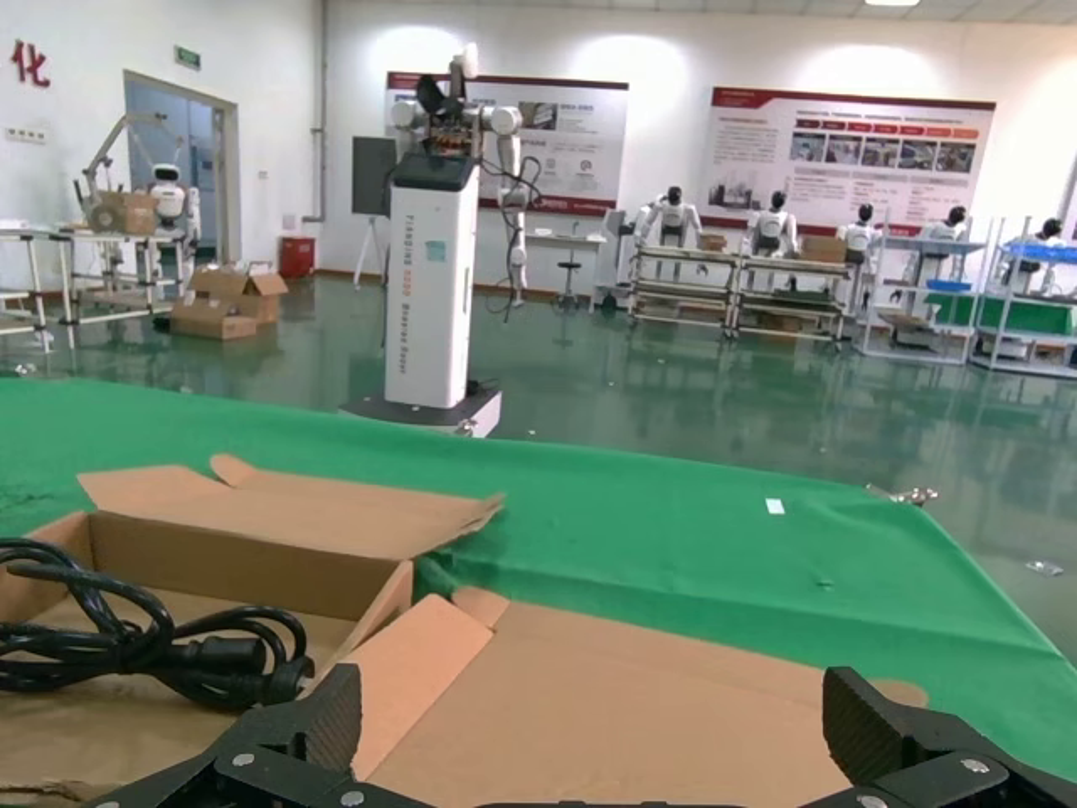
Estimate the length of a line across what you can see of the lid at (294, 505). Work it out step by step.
True size ~ 31.7 cm
Opposite edges: (88, 474), (471, 533)
Size in pixels = sqrt((471 - 88)**2 + (533 - 474)**2) = 388 px
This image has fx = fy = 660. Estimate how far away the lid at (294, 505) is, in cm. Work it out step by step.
Depth = focal length * true size / size in pixels = 660 * 31.7 / 388 = 53.9 cm
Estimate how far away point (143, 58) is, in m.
5.080
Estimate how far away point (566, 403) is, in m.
3.829
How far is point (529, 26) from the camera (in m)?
6.244
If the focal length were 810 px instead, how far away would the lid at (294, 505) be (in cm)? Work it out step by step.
Depth = focal length * true size / size in pixels = 810 * 31.7 / 388 = 66.2 cm
